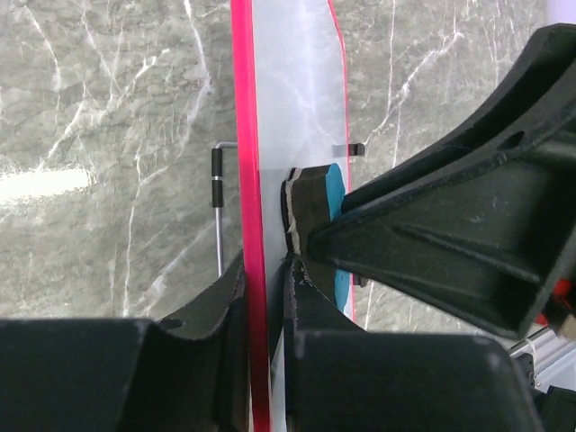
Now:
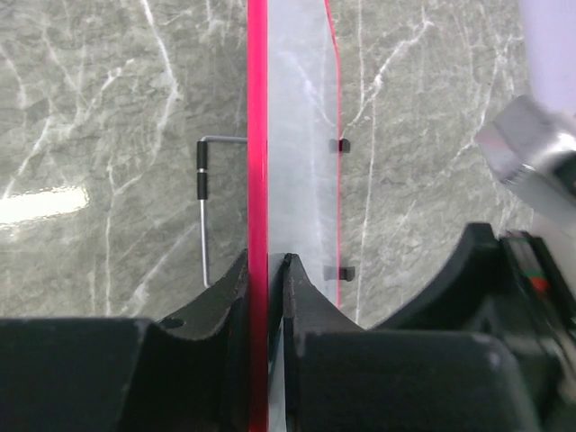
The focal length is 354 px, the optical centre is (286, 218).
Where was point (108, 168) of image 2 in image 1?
[136, 157]
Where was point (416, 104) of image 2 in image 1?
[440, 115]
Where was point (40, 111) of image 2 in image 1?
[74, 94]
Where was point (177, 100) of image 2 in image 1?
[209, 93]
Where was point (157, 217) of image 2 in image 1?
[181, 210]
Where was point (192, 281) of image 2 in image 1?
[210, 276]
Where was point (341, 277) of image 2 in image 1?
[355, 283]
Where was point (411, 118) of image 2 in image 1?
[434, 129]
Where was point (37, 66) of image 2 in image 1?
[74, 49]
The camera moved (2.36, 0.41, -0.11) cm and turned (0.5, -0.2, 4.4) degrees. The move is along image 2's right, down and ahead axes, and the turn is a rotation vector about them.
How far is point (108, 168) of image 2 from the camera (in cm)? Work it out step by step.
Same point in image 1: (136, 157)
Lens distortion: small
Corrected for the turn = (136, 157) rotated by (-0.5, 0.2, -4.4) degrees = (134, 172)
Disparity in x = 134 - 108 = 26 px
Pixels from centre = 134 - 286 = -152 px
Depth = (focal length * move right - pixels from centre * move ahead) / disparity = (354 * 2.36 - (-152) * (-0.11)) / 26 = (835.44 - 16.72) / 26 = 818.72 / 26 = 31.5 cm
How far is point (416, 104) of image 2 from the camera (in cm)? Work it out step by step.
Same point in image 1: (440, 115)
Lens distortion: small
Corrected for the turn = (440, 115) rotated by (-0.5, 0.2, -4.4) degrees = (433, 107)
Disparity in x = 433 - 416 = 17 px
Pixels from centre = 433 - 286 = 147 px
Depth = (focal length * move right - pixels from centre * move ahead) / disparity = (354 * 2.36 - 147 * (-0.11)) / 17 = (835.44 - (-16.17)) / 17 = 851.61 / 17 = 50.1 cm
